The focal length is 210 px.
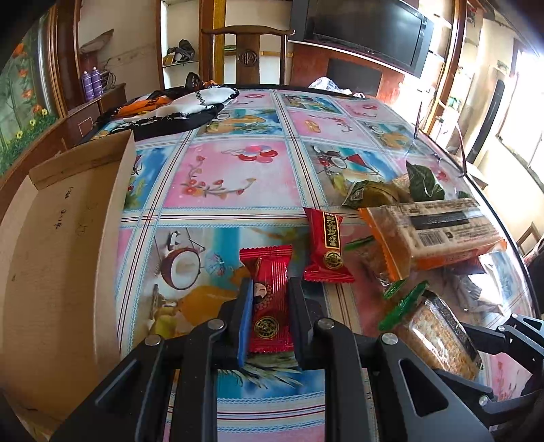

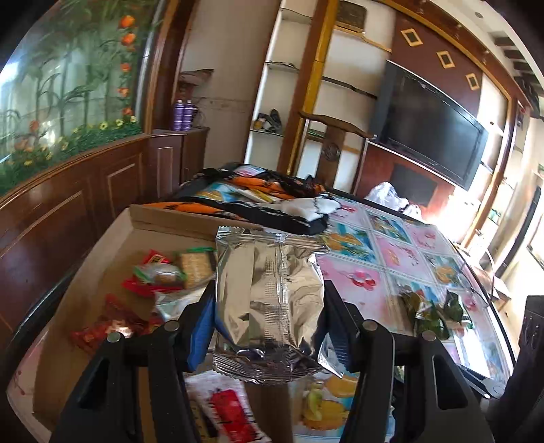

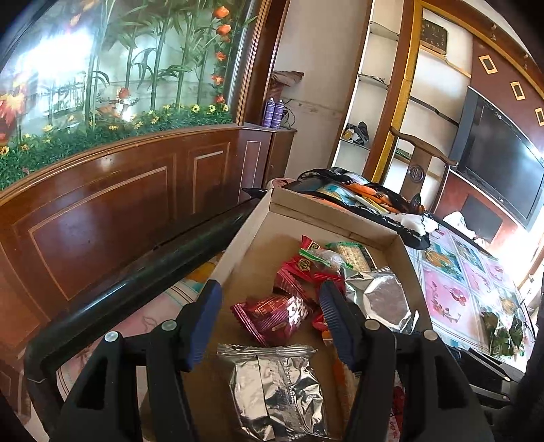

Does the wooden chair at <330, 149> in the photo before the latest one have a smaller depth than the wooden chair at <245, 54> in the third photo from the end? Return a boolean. False
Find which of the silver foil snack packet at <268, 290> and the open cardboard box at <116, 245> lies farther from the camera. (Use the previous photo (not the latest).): The open cardboard box.
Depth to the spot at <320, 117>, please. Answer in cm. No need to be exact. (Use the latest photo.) Around 148cm.
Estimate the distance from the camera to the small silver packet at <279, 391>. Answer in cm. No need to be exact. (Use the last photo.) Around 10cm.
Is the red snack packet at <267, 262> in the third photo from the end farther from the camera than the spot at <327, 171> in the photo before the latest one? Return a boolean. False
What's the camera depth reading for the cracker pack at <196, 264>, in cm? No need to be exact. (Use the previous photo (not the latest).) Around 22cm.
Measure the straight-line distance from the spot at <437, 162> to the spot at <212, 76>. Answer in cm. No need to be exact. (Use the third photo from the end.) Around 138cm.
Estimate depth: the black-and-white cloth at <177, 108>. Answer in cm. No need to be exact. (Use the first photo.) Around 26cm.
